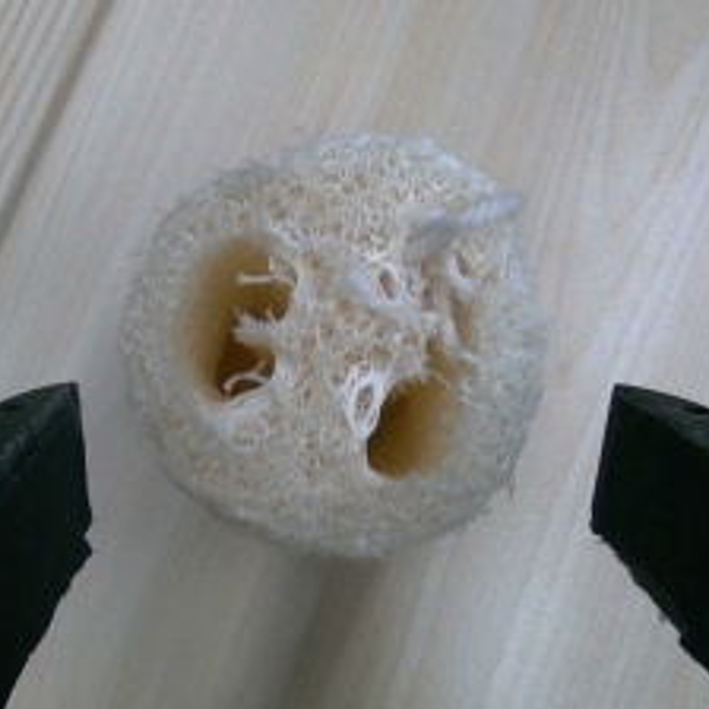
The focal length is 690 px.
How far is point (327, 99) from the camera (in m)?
0.184
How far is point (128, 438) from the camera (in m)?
0.175
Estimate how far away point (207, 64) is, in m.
0.186
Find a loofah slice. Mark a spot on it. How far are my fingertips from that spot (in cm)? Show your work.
Where the fingertips would meet: at (340, 425), depth ≈ 11.4 cm
Loofah slice: at (333, 340), depth ≈ 9.7 cm
Ahead = object depth − fingertip depth = 9.7 − 11.4 = -1.7 cm
Right of the fingertips ≈ -0.2 cm
Down from the fingertips ≈ -1.3 cm
Total distance = √(ahead² + right² + down²) = √((-1.7)² + (-0.2)² + (-1.3)²) = 2.1 cm
